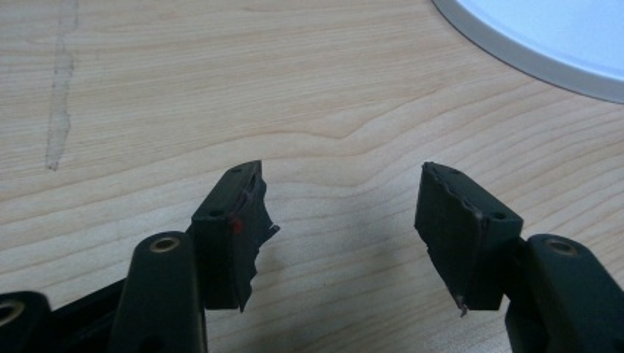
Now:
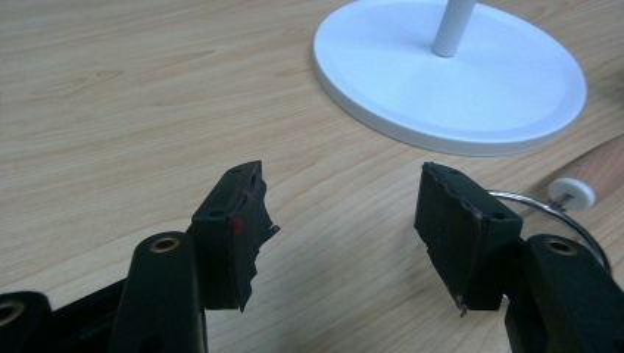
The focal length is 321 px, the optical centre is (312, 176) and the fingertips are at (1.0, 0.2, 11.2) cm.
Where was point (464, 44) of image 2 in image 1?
out of view
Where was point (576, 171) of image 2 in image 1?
out of view
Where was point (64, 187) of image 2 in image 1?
[148, 85]
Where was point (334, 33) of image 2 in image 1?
out of view
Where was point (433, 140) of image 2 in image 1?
[587, 79]
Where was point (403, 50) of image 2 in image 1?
out of view
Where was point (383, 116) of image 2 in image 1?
[530, 48]
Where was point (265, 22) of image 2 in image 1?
out of view
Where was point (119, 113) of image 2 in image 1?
[206, 15]
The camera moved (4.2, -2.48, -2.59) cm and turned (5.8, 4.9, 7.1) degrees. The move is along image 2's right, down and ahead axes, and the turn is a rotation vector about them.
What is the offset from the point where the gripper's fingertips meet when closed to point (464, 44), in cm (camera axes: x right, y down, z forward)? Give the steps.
Match in image 1: out of view, so can't triangulate
Depth by eye ≈ 26.7 cm
Right of the camera ≈ 12.8 cm
Down from the camera ≈ -11.1 cm
Offset = (right, down, depth) - fingertips = (12.8, -11.1, 26.7) - (1.0, 0.2, 11.2) = (11.8, -11.3, 15.5) cm
Between the fingers? no
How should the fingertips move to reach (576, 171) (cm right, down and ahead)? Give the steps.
Match in image 1: out of view, so can't triangulate
Depth by eye ≈ 16.8 cm
Right of the camera ≈ 14.0 cm
Down from the camera ≈ -0.3 cm
Offset = (right, down, depth) - fingertips = (14.0, -0.3, 16.8) - (1.0, 0.2, 11.2) = (13.0, -0.5, 5.6) cm
Between the fingers? no
